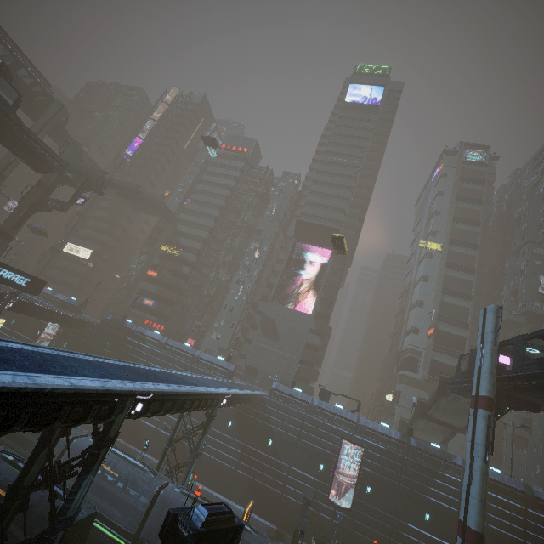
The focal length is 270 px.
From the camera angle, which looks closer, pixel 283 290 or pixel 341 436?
pixel 341 436

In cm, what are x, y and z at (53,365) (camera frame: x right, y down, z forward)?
(-755, 321, 938)

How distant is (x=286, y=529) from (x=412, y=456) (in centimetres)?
1663

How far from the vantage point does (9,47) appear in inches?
1793

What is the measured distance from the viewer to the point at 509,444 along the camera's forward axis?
49.8 metres

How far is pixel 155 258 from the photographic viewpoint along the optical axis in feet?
196

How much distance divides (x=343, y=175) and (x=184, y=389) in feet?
186

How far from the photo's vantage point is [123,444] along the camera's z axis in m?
35.4

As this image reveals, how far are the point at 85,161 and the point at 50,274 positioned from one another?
1097 inches

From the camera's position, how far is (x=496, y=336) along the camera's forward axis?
2311 centimetres

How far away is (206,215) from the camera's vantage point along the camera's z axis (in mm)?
63000

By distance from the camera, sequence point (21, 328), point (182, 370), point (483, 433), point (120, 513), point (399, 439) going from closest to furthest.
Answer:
point (120, 513) → point (483, 433) → point (399, 439) → point (182, 370) → point (21, 328)

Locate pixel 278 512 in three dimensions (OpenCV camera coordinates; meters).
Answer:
(0.73, 27.60, 31.27)

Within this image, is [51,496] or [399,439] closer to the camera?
[51,496]

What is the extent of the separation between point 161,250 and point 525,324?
7684 cm

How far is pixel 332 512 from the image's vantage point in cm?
3042

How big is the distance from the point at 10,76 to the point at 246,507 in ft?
180

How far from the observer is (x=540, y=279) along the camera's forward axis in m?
52.3

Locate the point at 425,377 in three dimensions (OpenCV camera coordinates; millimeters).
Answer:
(27974, 19295, 49594)

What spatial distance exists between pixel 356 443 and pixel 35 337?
51.7m

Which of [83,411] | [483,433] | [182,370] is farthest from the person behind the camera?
[182,370]

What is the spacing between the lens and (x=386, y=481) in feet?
101

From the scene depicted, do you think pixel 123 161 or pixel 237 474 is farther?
pixel 123 161
